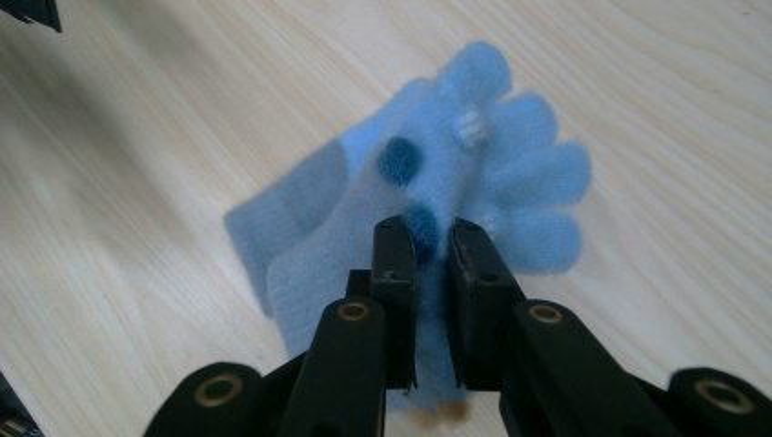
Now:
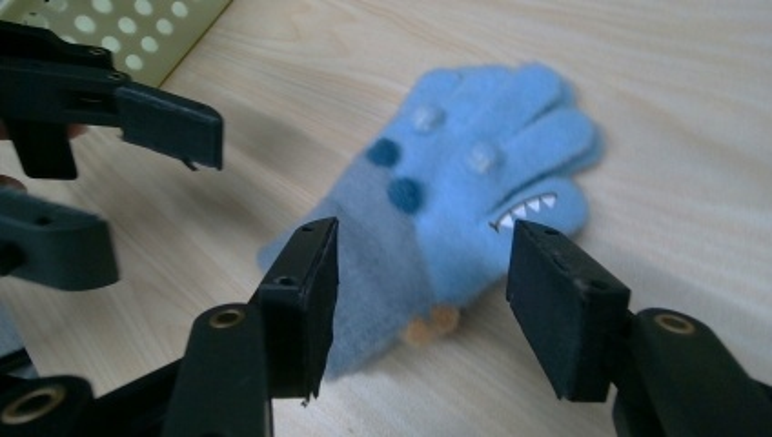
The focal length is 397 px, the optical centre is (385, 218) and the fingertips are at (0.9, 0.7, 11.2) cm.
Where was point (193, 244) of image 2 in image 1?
[126, 157]
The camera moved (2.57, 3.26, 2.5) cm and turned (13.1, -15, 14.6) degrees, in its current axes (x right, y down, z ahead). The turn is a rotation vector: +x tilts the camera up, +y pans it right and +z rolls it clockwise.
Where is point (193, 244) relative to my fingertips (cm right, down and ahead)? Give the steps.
Match in image 1: (126, 157)
Lens distortion: small
Corrected for the turn = (126, 157) rotated by (-13.1, 15, -14.6) degrees = (258, 297)
Shift in x = 258 - 193 = 65 px
Pixels from centre = 258 - 385 = -127 px
Depth = (focal length * move right - pixels from centre * move ahead) / shift = (397 * 2.57 - (-127) * 2.5) / 65 = (1020.29 - (-317.5)) / 65 = 1337.79 / 65 = 20.6 cm
Right of the camera = (x - centre x) * depth / focal length = (193 - 385) * 20.6 / 397 = -10.0 cm
Down from the camera = (y - centre y) * depth / focal length = (244 - 218) * 20.6 / 397 = 1.3 cm
From the fingertips = (right, down, depth) - fingertips = (-10.0, 1.3, 20.6) - (0.9, 0.7, 11.2) = (-10.9, 0.6, 9.4) cm
If I closed now, would that point be between the fingertips? no
